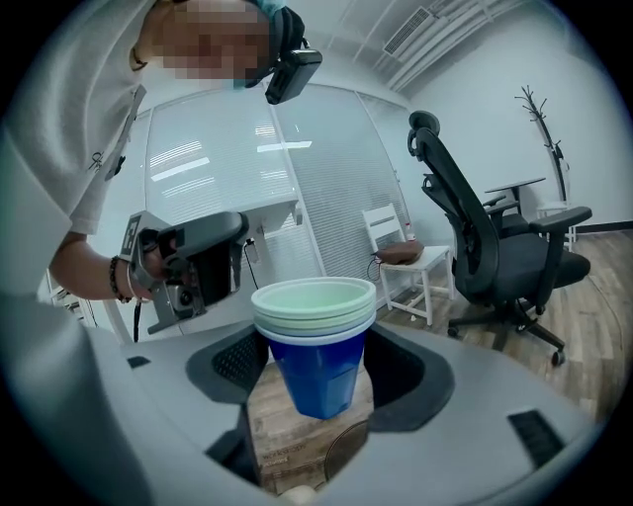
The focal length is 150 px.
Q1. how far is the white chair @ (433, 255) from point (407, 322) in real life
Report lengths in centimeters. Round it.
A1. approx. 52 cm

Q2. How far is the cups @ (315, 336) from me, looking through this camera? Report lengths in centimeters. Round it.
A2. approx. 6 cm

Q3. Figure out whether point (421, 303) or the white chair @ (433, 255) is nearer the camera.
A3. the white chair @ (433, 255)

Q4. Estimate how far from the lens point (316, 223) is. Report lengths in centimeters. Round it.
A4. approx. 108 cm

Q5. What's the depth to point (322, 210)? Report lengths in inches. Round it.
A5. approx. 43 in

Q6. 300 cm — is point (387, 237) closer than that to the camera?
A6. yes

